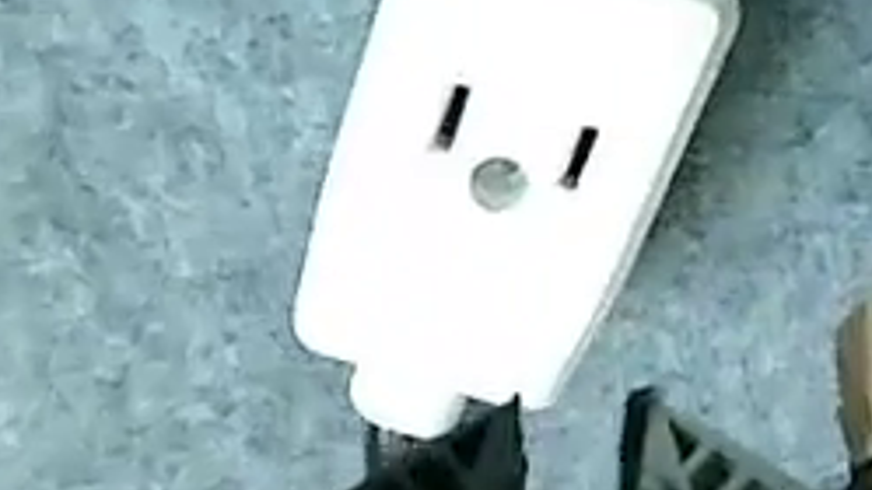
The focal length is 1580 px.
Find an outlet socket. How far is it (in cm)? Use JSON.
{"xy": [513, 148], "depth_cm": 13.9}
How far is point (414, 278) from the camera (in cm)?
14.7
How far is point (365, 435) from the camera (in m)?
0.18
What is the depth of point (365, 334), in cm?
15.0
